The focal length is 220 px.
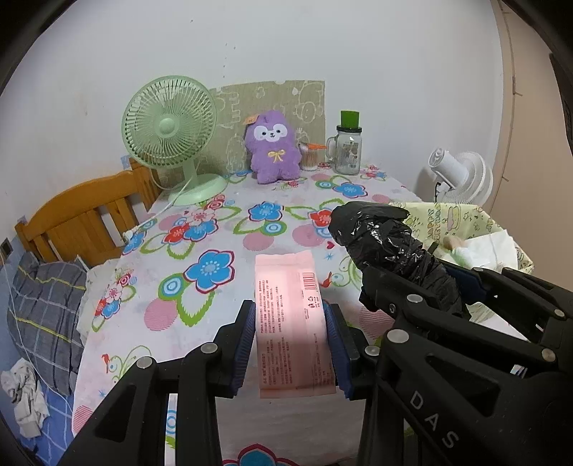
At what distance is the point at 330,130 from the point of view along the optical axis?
2.082 ft

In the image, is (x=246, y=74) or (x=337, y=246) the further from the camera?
(x=246, y=74)

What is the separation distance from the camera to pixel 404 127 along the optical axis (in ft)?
2.14

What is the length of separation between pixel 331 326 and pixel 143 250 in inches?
16.33

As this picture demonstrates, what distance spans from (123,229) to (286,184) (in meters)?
0.62

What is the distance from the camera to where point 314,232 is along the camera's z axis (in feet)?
1.26

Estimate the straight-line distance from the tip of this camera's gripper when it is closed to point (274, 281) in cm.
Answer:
1.8

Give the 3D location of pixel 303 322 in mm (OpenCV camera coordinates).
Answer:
(8, 38, 114)

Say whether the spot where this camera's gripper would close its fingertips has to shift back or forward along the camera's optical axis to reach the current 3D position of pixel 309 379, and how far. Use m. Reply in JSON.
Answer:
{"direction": "back", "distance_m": 0.034}

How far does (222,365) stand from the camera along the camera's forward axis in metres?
0.07

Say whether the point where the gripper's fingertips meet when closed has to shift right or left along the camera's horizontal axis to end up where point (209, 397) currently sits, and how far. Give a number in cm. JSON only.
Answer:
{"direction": "left", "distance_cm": 2.5}

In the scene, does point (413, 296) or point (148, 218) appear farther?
point (148, 218)

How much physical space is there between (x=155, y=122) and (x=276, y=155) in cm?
31.2

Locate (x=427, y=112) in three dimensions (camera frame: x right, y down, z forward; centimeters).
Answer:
(54.8, -54.5, 61.4)

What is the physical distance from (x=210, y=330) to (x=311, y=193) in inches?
14.89

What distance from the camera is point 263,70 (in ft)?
1.57

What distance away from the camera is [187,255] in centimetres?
35.2

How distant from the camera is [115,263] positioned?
1.539 feet

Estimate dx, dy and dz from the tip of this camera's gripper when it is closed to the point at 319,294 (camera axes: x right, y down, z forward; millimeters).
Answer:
(18, -9, -6)

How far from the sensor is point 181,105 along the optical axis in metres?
0.33

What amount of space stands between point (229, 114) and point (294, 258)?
599mm

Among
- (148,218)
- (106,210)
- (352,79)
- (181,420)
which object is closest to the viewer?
(181,420)

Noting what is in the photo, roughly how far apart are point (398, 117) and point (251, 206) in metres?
0.64

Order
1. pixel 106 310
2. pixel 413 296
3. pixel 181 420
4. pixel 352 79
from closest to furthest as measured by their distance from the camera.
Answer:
pixel 181 420, pixel 413 296, pixel 106 310, pixel 352 79

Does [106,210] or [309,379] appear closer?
[309,379]

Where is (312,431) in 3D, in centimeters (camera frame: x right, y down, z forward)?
(2.1, 16.6, 15.1)

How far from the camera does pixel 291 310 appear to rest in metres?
0.12
